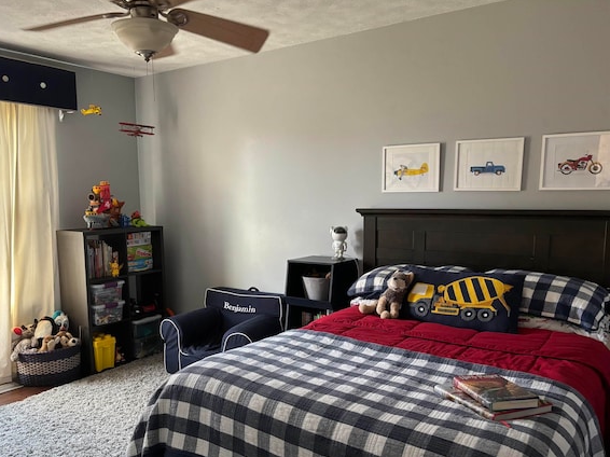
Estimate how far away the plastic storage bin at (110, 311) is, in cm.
415.2
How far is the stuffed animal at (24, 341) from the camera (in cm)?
392.0
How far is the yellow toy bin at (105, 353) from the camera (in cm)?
410.2
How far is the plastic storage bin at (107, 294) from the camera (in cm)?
414.1
